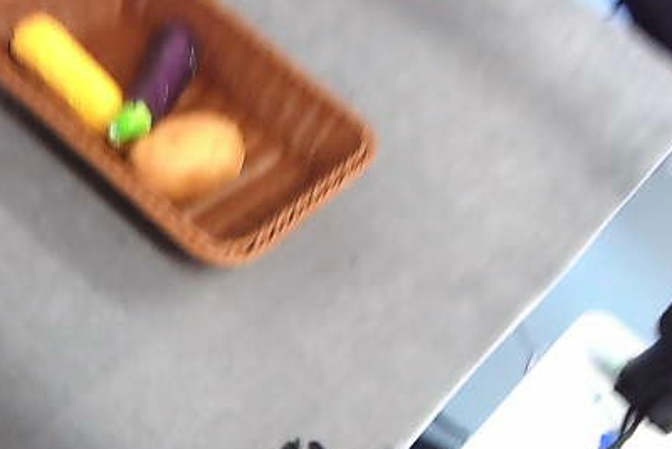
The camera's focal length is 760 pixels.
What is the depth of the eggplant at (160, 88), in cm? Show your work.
Actual size ≈ 3.4 cm
Opposite edges: (137, 78), (178, 97)
Size in the image = √((178 - 137)² + (97 - 78)²) = 45 px
Depth = focal length × actual size / size in the image = 760 × 3.4 / 45 = 57.4 cm
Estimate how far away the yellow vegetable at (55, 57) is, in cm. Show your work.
Actual size ≈ 10.3 cm
Opposite edges: (18, 23), (116, 113)
Size in the image = √((116 - 18)² + (113 - 23)²) = 133 px
Depth = focal length × actual size / size in the image = 760 × 10.3 / 133 = 58.9 cm
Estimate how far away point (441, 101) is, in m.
0.726
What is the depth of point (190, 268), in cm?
56.8
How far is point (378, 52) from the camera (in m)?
0.736
